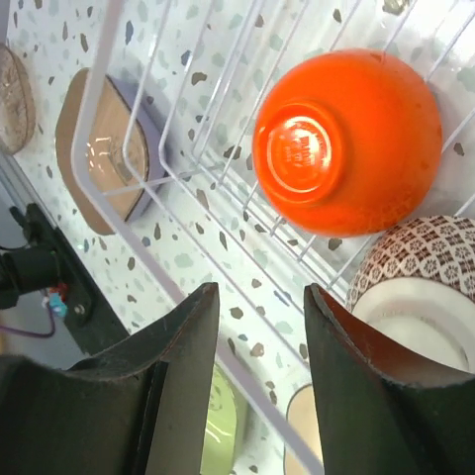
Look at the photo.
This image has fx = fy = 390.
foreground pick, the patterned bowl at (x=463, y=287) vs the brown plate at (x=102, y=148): patterned bowl
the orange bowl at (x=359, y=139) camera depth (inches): 7.0
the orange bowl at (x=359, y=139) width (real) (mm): 100
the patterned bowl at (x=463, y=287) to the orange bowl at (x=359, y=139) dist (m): 0.081
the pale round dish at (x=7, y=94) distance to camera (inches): 21.9
